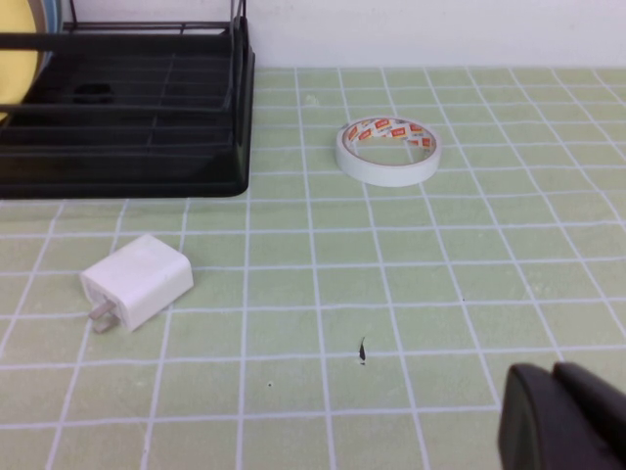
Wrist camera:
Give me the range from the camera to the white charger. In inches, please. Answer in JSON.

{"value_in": 14.3}

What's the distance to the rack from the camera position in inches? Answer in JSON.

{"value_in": 18.4}

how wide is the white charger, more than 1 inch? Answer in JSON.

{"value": true}

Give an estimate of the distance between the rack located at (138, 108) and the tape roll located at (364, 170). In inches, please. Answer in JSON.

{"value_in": 7.4}

